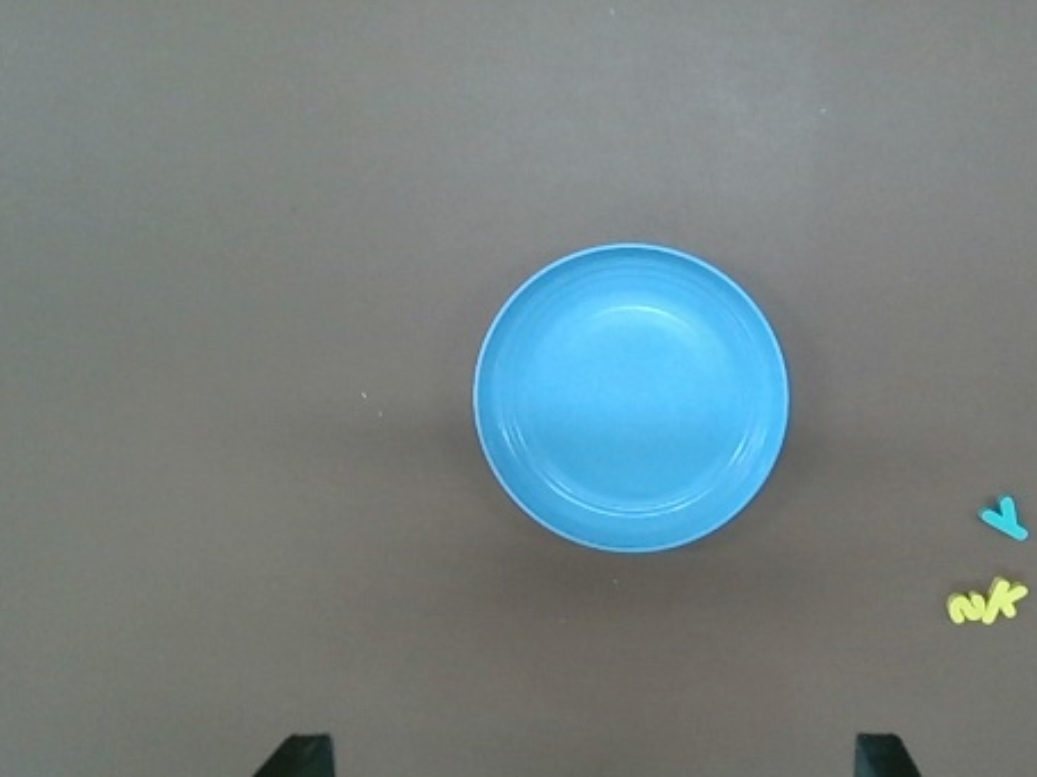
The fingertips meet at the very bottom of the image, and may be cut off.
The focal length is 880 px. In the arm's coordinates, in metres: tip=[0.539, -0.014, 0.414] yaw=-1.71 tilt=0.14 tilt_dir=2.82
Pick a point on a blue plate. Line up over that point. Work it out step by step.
Blue plate: pixel (633, 371)
Going straight down, the gripper lands at: (652, 371)
Gap right in the picture ~ -0.013 m
Gap up in the picture ~ 0.001 m
Picture right, in the arm's axes = (cos(yaw), sin(yaw)) = (cos(-1.71), sin(-1.71)) = (-0.139, -0.990)
Picture up, in the arm's axes = (-sin(yaw), cos(yaw)) = (0.990, -0.139)
Move = gap right * picture right + gap up * picture up = -0.013 * (-0.139, -0.990) + 0.001 * (0.990, -0.139) = (0.003, 0.013) m
Target = tip + move = (0.539, -0.014) + (0.003, 0.013) = (0.542, -0.001) m
Distance to move = sqrt(0.003**2 + 0.013**2) = 0.013 m
Already lined up (within 0.02 m)? 0.013 < 0.02, so yes
